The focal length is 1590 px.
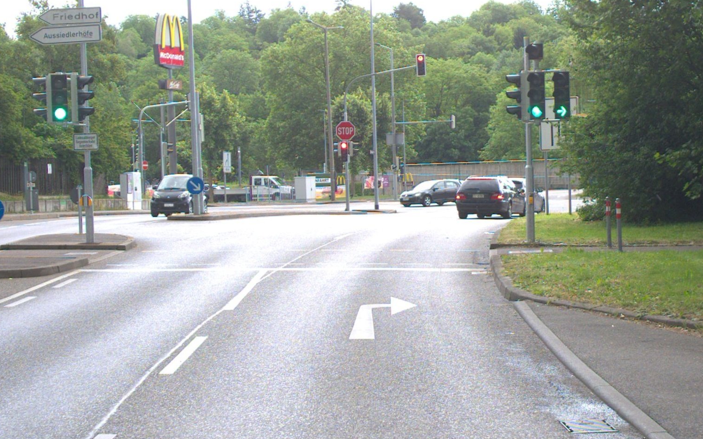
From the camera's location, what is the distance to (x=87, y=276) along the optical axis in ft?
80.2

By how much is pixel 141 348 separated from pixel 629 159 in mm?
24914

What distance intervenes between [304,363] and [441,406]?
2681mm

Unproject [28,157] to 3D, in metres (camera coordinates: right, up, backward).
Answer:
(-13.79, 2.61, -68.20)

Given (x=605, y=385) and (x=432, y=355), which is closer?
(x=605, y=385)

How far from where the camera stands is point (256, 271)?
83.1 feet

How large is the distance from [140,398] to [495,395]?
2.62 m

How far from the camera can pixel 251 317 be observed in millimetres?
17934

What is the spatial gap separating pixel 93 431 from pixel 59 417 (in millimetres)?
566

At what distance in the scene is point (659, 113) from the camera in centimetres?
3828

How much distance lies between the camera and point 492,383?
1258cm

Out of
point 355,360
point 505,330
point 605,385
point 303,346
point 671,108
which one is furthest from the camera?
point 671,108

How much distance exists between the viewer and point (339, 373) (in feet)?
42.7

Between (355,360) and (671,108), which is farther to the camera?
(671,108)

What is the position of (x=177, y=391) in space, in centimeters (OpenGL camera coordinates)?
(-130, -129, -1198)

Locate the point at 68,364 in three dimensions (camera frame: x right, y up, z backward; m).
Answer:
(-2.46, -1.26, -13.88)

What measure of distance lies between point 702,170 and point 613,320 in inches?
1016

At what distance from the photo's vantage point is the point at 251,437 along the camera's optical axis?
10.1 meters

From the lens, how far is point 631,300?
17.3 m

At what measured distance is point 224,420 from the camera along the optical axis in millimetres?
10681

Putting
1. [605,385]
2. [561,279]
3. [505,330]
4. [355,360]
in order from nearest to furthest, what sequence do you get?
[605,385] < [355,360] < [505,330] < [561,279]

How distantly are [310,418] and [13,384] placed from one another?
2948 millimetres

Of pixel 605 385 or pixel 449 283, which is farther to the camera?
pixel 449 283
